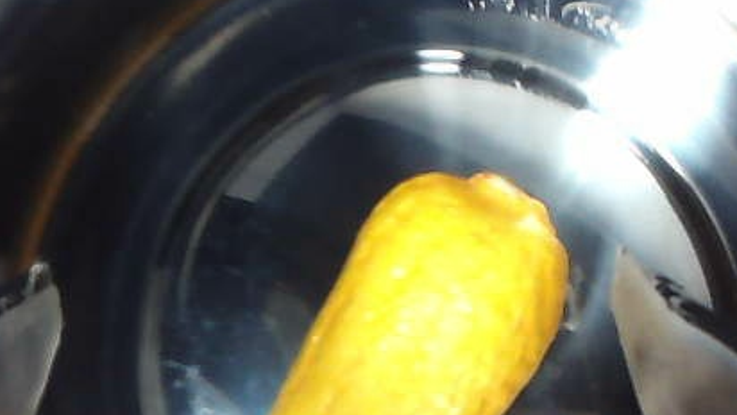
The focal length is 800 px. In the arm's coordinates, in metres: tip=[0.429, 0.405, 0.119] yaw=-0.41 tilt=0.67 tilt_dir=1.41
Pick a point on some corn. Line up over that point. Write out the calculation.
Corn: at (412, 362)
Spot straight below the gripper: (357, 295)
Gap right in the picture: about 0.011 m
Gap up in the picture: about -0.012 m
Picture right, in the arm's axes = (cos(yaw), sin(yaw)) = (cos(-0.41), sin(-0.41)) = (0.917, -0.399)
Picture up, in the arm's axes = (-sin(yaw), cos(yaw)) = (0.399, 0.917)
Move = gap right * picture right + gap up * picture up = 0.011 * (0.917, -0.399) + (-0.012) * (0.399, 0.917) = (0.005, -0.015) m
Target = tip + move = (0.429, 0.405) + (0.005, -0.015) = (0.434, 0.390) m
Length of the move = sqrt(0.005^2 + (-0.015)^2) = 0.016 m
Lined up already (within 0.02 m)? 0.016 < 0.02, so yes
